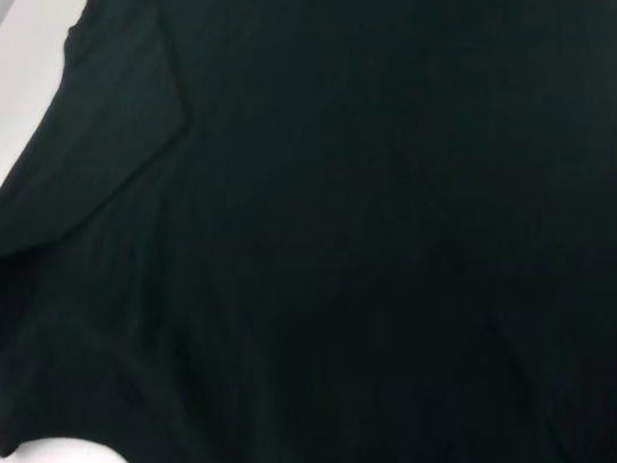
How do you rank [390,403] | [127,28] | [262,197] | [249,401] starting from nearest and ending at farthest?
1. [390,403]
2. [249,401]
3. [262,197]
4. [127,28]

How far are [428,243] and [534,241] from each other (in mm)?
44

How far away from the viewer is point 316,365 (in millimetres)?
282

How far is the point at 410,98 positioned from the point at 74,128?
29.2cm

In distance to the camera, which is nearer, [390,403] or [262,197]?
[390,403]

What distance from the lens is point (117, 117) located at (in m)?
0.480

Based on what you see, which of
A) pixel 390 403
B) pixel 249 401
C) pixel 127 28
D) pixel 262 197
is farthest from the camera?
pixel 127 28

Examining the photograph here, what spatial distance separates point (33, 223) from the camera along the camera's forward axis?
1.595ft

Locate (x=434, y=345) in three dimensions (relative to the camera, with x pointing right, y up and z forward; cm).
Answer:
(4.7, -4.2, 25.2)

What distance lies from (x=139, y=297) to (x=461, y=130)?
7.79 inches

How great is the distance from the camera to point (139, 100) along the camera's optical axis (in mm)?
471

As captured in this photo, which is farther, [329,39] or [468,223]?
[329,39]

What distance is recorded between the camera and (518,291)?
240 millimetres

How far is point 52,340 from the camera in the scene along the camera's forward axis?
41.3cm

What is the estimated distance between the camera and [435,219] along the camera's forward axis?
275 millimetres

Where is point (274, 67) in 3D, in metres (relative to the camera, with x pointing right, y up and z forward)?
(-0.020, 0.094, 0.391)

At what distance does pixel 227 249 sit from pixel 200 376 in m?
0.065

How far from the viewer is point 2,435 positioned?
401 mm

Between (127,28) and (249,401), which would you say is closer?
(249,401)

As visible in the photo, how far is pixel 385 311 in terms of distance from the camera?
0.891 feet

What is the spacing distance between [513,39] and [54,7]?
513mm

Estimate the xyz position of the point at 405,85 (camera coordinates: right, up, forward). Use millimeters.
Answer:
(46, 69, 318)

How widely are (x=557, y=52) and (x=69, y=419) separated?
0.985 ft
